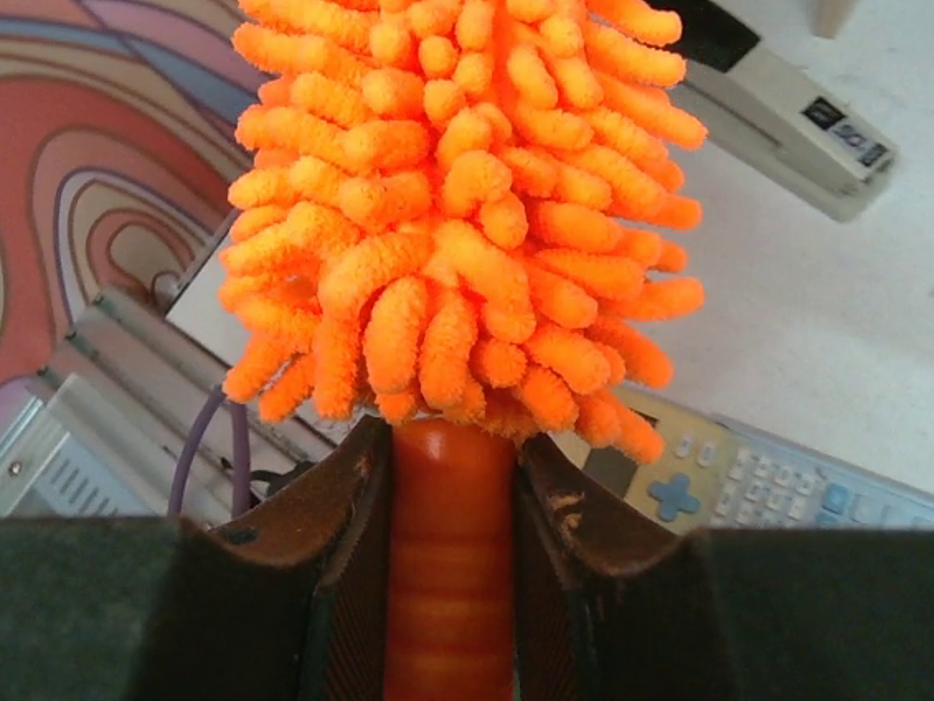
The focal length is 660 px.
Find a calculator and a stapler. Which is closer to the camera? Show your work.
Calculator: pixel (723, 474), depth: about 27.9 cm
Stapler: pixel (768, 114), depth: about 31.1 cm
Depths: 27.9 < 31.1
Answer: calculator
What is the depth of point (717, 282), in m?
0.33
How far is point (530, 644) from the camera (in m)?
0.09
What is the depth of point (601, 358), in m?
0.10
